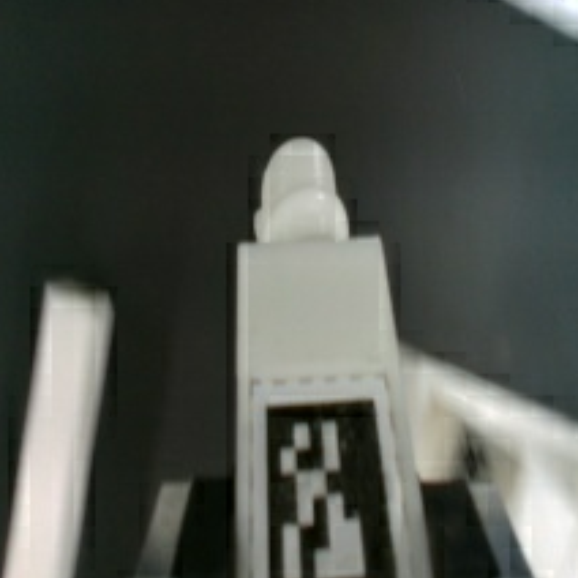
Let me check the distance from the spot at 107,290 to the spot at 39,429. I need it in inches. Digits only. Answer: 2.0
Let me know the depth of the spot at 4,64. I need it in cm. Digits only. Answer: 21.9
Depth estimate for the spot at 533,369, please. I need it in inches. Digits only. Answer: 10.5
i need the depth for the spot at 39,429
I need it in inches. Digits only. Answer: 8.7
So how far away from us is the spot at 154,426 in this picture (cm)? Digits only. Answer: 23.7
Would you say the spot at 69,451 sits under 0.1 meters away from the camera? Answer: no
